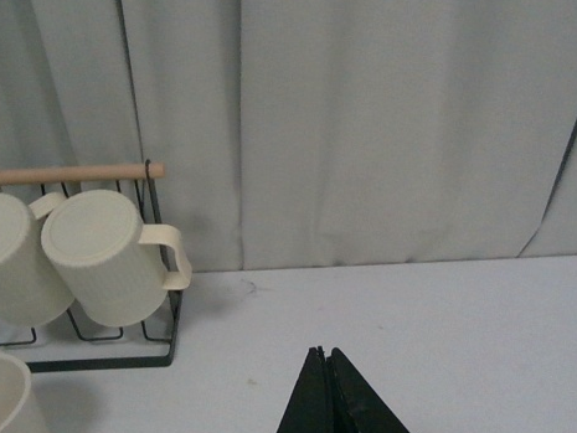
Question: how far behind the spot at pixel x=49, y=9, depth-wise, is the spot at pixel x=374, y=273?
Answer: 0.199 metres

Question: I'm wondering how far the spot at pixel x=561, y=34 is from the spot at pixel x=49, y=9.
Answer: 0.434 metres

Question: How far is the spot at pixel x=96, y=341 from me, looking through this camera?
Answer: 0.482 metres

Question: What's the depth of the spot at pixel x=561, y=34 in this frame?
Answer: 0.451 metres

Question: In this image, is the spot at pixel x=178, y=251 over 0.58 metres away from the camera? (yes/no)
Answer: no

